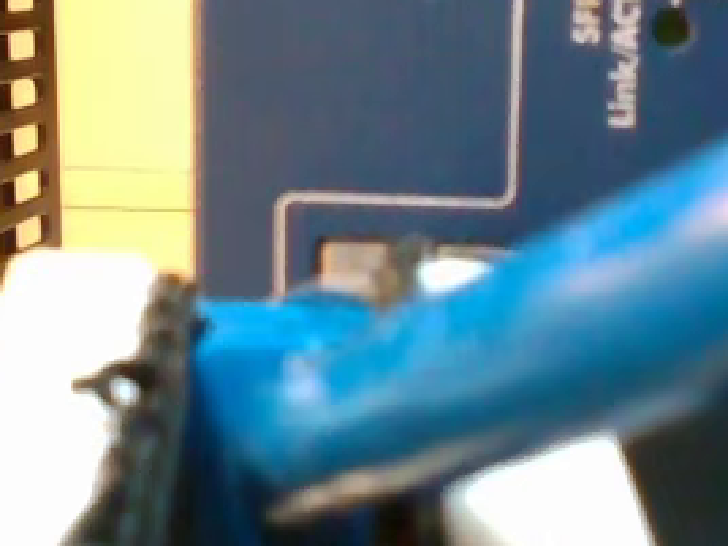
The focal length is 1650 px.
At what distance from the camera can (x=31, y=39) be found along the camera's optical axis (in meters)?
0.51

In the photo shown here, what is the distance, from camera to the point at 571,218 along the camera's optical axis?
0.11m

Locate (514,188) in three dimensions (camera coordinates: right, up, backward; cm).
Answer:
(1.0, 0.6, -11.3)

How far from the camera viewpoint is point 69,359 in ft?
0.31

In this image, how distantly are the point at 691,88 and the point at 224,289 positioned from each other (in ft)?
0.11

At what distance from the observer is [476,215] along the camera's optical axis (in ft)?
0.37

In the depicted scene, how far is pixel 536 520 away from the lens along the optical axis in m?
0.08

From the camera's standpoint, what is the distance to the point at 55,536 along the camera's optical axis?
0.08 m

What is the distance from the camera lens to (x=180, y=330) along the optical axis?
0.10 m

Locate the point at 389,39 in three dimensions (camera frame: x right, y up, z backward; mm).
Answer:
(2, 16, -113)

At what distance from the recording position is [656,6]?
109mm

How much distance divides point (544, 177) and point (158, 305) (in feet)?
0.09

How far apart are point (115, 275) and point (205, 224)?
0.01 meters

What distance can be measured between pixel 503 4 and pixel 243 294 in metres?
0.03

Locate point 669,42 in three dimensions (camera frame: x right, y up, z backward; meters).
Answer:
(0.020, 0.015, -0.109)

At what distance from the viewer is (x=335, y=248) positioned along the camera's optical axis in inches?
4.55
